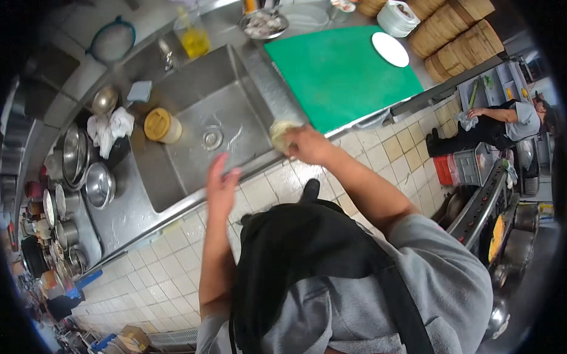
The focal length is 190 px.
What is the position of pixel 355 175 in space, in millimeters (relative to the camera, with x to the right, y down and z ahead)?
(147, -4, 362)

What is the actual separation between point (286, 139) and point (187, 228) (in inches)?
47.74

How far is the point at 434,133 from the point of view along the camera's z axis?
152.8 centimetres

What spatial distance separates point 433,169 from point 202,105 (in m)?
2.092

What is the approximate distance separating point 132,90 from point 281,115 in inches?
23.35

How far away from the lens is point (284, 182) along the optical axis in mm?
1365

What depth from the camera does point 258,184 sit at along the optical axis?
136.0 centimetres

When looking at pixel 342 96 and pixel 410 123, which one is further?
pixel 410 123

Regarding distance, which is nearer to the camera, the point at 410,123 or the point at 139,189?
the point at 139,189

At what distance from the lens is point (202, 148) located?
2.713ft

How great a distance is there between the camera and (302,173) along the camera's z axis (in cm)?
138.3

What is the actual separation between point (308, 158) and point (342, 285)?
0.944ft

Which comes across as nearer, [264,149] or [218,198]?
[218,198]

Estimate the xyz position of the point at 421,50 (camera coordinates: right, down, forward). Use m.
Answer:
(0.676, -0.619, 0.559)

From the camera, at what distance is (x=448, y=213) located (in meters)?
1.352

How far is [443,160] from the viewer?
139.7 centimetres

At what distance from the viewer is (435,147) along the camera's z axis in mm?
1509

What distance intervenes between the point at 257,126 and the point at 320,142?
509 mm

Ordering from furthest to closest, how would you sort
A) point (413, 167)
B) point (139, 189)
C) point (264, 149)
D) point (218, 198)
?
point (413, 167) > point (264, 149) > point (139, 189) > point (218, 198)

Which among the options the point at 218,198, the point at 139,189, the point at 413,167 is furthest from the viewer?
the point at 413,167

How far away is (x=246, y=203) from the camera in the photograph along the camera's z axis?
1.342 m

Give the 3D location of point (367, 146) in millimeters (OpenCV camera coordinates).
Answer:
(702, -258, 1437)

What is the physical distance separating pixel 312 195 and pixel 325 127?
839mm
